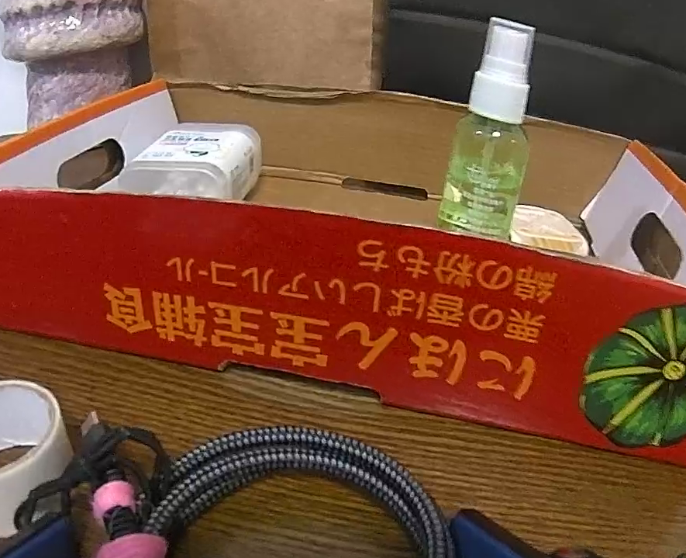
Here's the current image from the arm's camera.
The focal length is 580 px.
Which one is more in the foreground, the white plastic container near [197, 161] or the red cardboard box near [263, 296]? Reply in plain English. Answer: Of the white plastic container near [197, 161] and the red cardboard box near [263, 296], the camera is closer to the red cardboard box.
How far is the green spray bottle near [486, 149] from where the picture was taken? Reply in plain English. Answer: Measured from the camera, the green spray bottle near [486, 149] is 8.7 inches away.
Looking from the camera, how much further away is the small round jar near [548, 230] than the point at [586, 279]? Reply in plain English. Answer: How much farther the small round jar near [548, 230] is than the point at [586, 279] from the camera: 4.5 inches.
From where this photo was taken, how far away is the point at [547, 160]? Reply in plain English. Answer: The image puts the point at [547, 160] at a depth of 14.2 inches.
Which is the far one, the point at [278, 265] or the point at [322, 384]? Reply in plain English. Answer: Measured from the camera, the farther of the point at [278, 265] and the point at [322, 384] is the point at [322, 384].
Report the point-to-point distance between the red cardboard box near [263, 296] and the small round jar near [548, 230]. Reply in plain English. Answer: The 3D distance between the red cardboard box near [263, 296] and the small round jar near [548, 230] comes to 6.2 inches.
